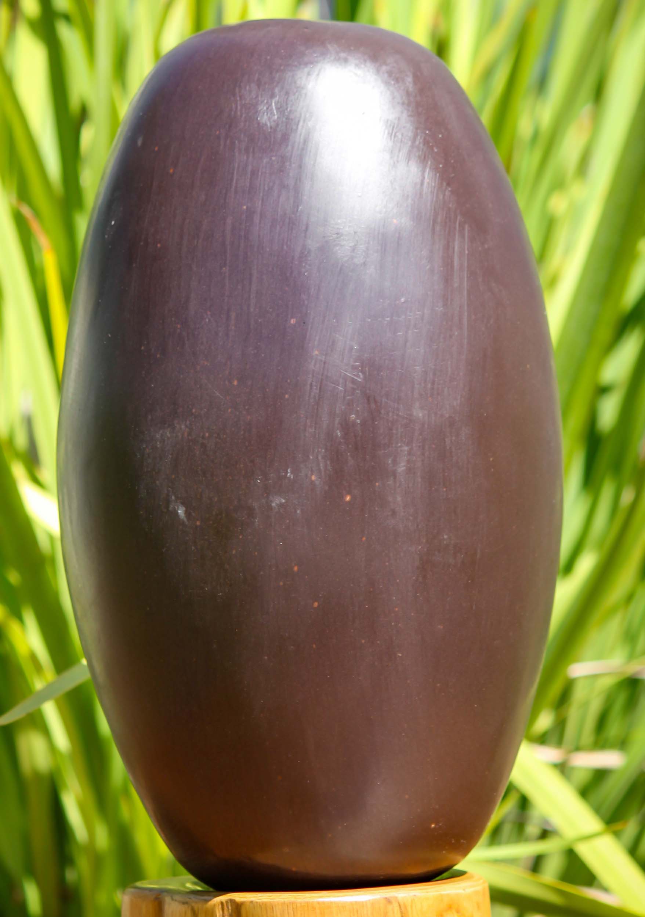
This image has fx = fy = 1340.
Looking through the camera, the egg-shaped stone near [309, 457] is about 0.451 meters away.
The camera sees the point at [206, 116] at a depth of 0.481 meters.
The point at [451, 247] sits 0.471 meters from the camera.
